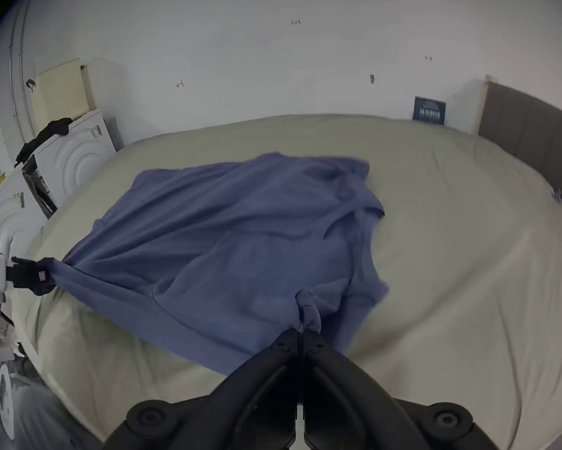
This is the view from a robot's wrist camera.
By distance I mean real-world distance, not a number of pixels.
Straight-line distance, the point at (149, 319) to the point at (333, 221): 247 mm.
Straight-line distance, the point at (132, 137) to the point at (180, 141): 728 mm.
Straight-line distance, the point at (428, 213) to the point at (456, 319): 188 mm.
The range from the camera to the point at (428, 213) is 290 mm.
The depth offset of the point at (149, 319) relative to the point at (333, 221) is -78 mm.
